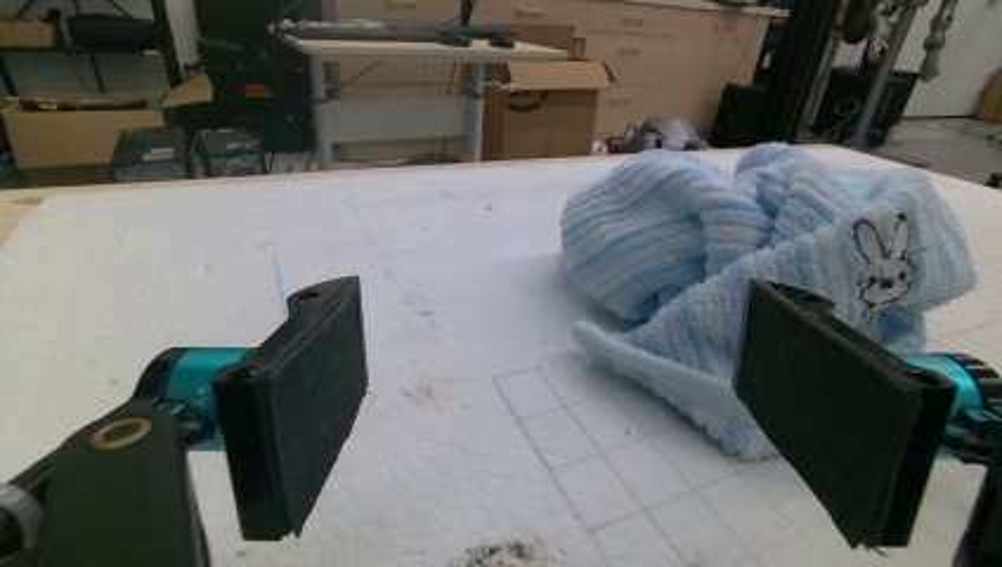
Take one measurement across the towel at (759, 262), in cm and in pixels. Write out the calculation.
True span: about 12.7 cm
Endpoints: (613, 367), (890, 170)
Apparent span = sqrt((890 - 613)^2 + (367 - 170)^2) = 340 px
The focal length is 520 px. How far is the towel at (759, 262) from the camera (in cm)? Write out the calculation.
Distance from the camera = focal length * true span / apparent span = 520 * 12.7 / 340 = 19.4 cm
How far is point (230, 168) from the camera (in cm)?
146.0
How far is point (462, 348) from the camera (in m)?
0.221
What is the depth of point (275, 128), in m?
2.293
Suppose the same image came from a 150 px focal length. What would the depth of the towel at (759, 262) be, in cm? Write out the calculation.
Distance from the camera = focal length * true span / apparent span = 150 * 12.7 / 340 = 5.6 cm
